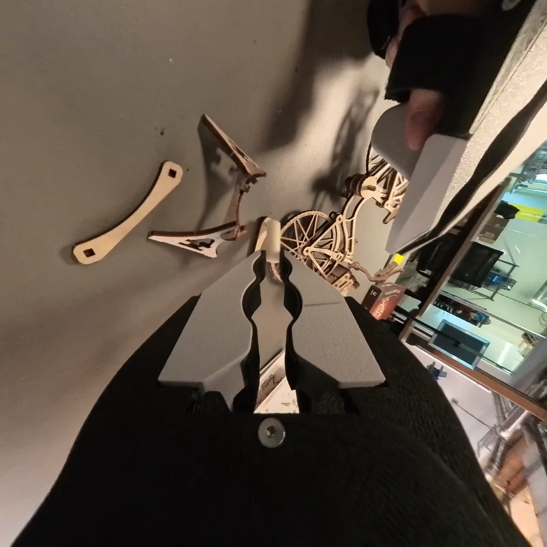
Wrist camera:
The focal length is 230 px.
**how far away is the curved wooden strip at (124, 225) from the camera in this shot
Tell me briefly.**
98 millimeters, roughly.

**how far away is the point at (3, 295) from the camera in this shot
Tell me briefly.**
84 millimeters, roughly.

**how far away is the point at (512, 339) from the camera in this shot
Tell me briefly.**
4634 millimeters, roughly.

**how far away is the point at (106, 219) from the camera in this shot
Tell me briefly.**
95 millimeters, roughly.

